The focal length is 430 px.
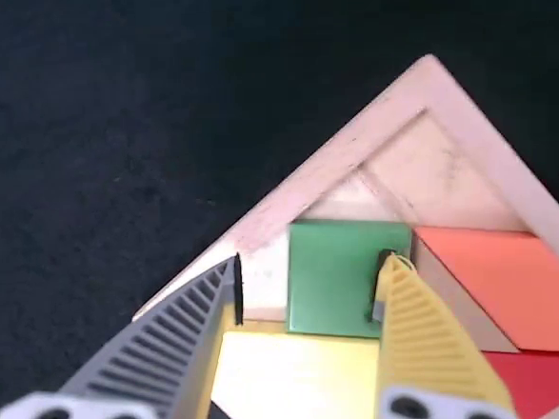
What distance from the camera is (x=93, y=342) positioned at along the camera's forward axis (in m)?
0.14

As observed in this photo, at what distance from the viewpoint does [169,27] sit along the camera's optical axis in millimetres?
119

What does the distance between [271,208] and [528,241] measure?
0.238ft

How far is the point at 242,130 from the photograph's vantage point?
125mm

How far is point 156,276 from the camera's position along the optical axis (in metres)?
0.14

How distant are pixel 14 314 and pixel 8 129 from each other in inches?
2.44

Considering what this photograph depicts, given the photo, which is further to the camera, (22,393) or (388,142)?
(22,393)

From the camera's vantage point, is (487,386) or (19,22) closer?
(487,386)

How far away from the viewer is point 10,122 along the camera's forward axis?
5.05 inches

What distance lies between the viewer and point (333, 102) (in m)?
0.12

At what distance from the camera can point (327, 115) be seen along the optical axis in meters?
0.12

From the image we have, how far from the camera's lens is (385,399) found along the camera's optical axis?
75 millimetres

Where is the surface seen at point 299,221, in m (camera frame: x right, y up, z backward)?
(0.006, -0.004, -0.128)

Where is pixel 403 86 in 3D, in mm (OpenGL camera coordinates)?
(32, 32, -114)

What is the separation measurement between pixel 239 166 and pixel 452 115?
60 millimetres

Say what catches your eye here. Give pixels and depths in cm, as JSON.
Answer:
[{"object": "green square", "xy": [339, 279], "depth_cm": 13.0}, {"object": "tray", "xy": [349, 143], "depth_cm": 11.9}]

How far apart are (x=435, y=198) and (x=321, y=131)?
0.04 m

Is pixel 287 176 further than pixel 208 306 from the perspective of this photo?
Yes
